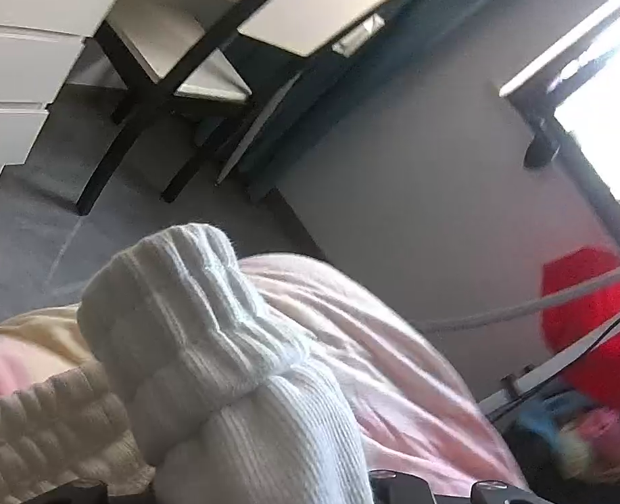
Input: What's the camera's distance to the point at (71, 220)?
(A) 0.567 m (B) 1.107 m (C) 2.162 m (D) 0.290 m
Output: B
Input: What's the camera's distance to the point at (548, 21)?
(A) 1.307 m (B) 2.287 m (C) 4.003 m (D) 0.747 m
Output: A
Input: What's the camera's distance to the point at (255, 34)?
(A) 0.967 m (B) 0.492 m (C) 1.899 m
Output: A
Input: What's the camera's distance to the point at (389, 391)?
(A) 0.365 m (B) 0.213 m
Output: A
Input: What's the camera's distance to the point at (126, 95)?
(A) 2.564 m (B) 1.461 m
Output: B
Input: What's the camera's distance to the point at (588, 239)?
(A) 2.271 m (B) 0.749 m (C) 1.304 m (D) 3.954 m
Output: C
